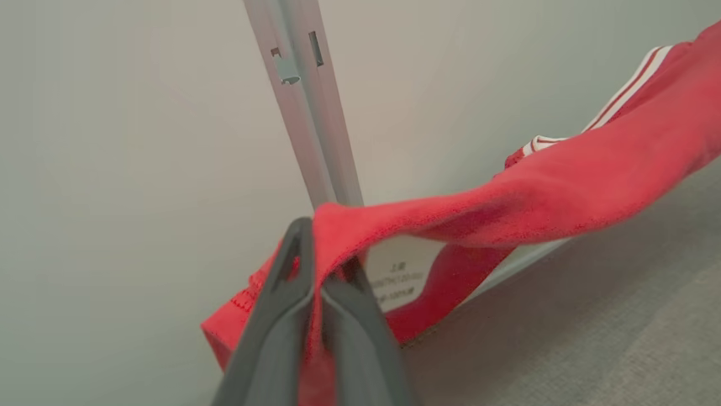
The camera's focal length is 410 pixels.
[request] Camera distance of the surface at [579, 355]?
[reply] 22.9 cm.
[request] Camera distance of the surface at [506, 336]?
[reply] 26.0 cm.
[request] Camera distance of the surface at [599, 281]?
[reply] 27.3 cm.
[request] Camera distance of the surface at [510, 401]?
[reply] 21.9 cm.
